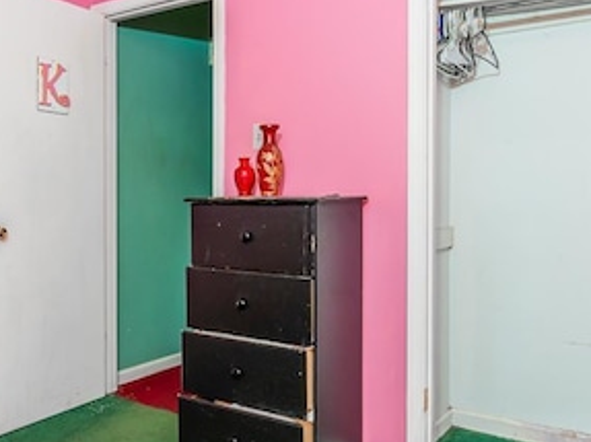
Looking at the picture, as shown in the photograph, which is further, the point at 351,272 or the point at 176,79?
the point at 176,79

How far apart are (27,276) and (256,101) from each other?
4.24 ft

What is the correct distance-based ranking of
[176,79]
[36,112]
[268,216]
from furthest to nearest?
1. [176,79]
2. [36,112]
3. [268,216]

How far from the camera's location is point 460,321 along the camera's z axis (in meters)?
3.00

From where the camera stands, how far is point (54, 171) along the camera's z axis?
9.32ft

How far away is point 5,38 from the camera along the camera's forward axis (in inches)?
101

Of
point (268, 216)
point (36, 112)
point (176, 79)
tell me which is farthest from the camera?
point (176, 79)

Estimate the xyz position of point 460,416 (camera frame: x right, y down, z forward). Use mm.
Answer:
(725, 880, 3016)

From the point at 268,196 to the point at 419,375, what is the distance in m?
0.85

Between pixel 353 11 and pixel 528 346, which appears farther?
pixel 528 346

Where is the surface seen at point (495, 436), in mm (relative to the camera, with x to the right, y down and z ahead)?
(846, 933, 2918)

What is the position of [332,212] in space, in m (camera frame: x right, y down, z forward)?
(0.12, -0.03, 2.25)

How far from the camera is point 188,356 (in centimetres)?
237

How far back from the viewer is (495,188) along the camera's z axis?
9.54 feet

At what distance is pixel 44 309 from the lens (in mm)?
2822

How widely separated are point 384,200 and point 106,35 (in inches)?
68.0

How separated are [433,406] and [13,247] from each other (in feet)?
6.10

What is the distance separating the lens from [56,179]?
2.85 m

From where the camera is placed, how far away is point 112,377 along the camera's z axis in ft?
10.8

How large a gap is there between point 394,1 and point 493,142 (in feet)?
2.89

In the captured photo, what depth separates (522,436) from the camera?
2.88 metres

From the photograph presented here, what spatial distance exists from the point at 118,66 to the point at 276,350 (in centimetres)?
196

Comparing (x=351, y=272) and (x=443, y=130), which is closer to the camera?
(x=351, y=272)
